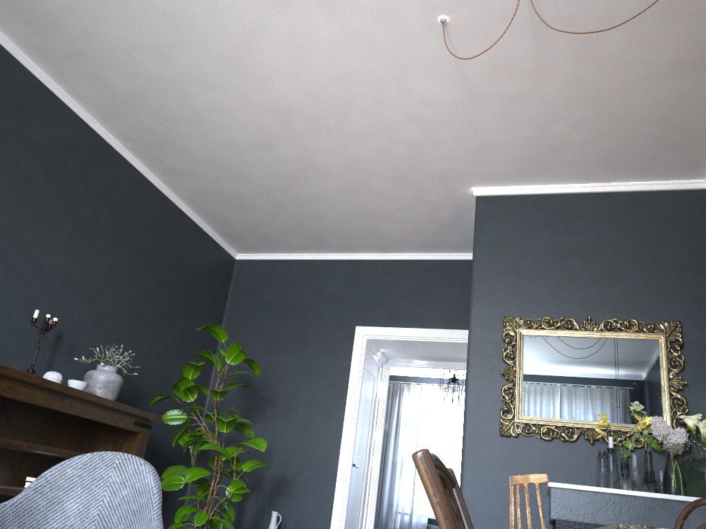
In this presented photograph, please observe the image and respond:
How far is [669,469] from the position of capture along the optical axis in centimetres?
316

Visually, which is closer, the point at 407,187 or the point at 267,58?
the point at 267,58

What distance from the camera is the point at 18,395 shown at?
3.12 metres

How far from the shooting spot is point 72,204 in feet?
13.3

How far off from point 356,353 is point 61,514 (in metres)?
3.45

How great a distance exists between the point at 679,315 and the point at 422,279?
89.4 inches

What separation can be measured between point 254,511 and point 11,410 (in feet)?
7.59

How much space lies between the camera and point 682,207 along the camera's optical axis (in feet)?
13.1

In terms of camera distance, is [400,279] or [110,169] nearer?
[110,169]

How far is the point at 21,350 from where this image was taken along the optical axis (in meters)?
3.65

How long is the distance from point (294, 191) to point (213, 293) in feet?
5.03

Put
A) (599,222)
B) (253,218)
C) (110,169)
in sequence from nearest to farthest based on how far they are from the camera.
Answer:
(599,222)
(110,169)
(253,218)

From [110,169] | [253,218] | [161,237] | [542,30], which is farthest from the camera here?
[253,218]

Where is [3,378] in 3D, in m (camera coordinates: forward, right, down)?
(3.03, -1.73, 0.52)

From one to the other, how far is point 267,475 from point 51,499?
10.8ft

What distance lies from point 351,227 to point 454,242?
0.91m

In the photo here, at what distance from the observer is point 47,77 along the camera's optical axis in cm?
380

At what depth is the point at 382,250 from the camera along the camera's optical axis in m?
5.66

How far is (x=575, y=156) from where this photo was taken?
3911mm

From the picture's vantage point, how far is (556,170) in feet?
13.4

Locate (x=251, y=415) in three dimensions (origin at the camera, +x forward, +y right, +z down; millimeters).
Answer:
(5482, -906, 1269)

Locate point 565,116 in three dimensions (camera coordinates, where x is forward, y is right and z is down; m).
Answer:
(3.57, 1.24, -0.92)

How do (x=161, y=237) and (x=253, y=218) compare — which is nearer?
(x=161, y=237)
